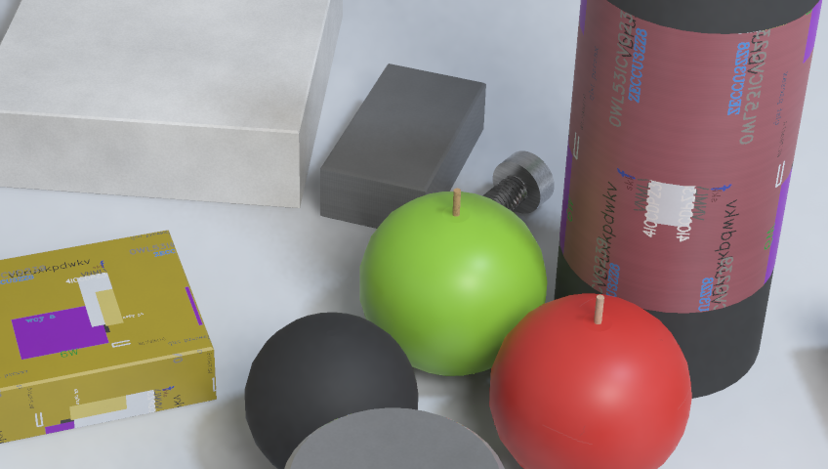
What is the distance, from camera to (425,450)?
0.512m

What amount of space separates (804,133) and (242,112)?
0.239 meters

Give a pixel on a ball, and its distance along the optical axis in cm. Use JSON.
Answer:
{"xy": [322, 379], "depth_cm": 59.7}

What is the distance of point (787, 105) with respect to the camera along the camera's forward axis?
0.607 m

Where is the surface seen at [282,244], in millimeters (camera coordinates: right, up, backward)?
(-50, -4, -734)

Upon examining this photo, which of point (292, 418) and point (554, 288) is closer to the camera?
point (292, 418)

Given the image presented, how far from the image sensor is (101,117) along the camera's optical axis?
73.4 cm

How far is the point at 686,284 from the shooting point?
0.637 meters

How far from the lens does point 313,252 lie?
2.396 ft

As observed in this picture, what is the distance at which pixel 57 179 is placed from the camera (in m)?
0.753

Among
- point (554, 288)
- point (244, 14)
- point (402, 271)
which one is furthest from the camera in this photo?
point (244, 14)

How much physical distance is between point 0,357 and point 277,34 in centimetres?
20.5

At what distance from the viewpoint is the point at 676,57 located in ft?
1.918

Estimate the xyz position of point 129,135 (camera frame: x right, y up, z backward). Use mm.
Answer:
(-110, 38, -737)

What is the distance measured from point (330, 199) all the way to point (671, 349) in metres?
0.180

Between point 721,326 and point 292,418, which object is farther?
point 721,326

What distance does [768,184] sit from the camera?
62.4 centimetres

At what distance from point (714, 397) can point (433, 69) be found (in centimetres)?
22.9
